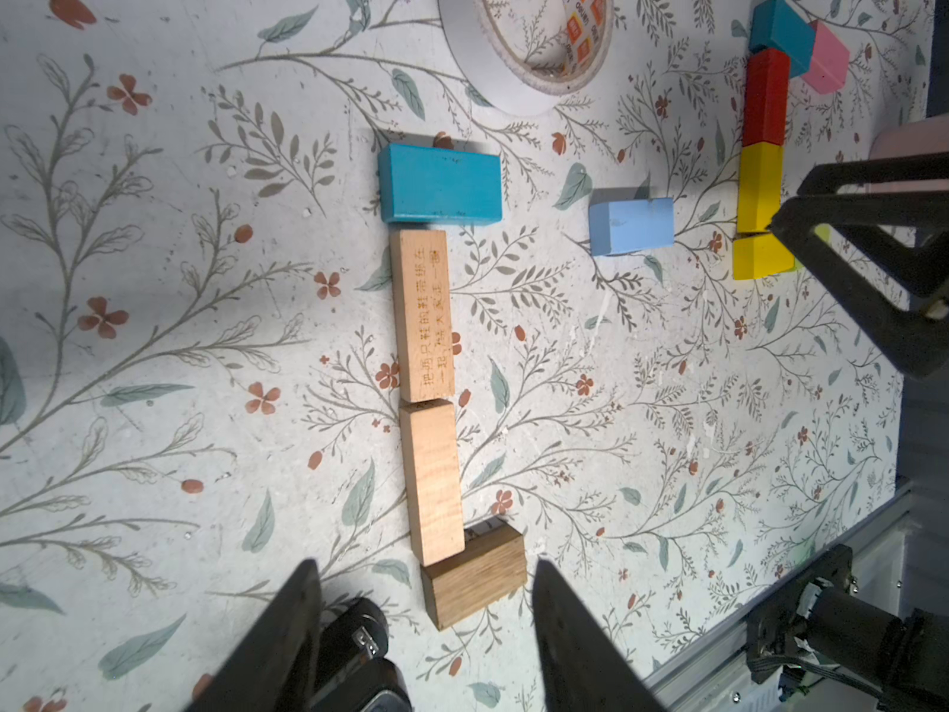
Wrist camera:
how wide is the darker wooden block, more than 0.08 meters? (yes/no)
No.

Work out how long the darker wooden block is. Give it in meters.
~0.061 meters.

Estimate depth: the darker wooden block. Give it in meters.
~0.210 meters.

